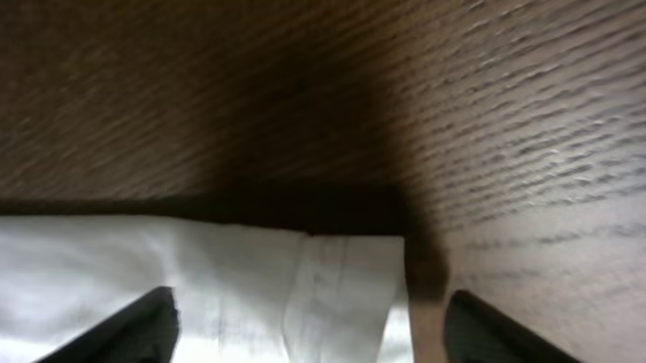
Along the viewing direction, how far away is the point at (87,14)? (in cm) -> 7.3 cm.
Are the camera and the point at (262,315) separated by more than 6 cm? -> Yes.
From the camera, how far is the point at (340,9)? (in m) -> 0.071 m.
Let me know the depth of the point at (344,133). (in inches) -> 3.3 in.
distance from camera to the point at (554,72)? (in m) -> 0.075 m.
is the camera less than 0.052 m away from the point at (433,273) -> No.
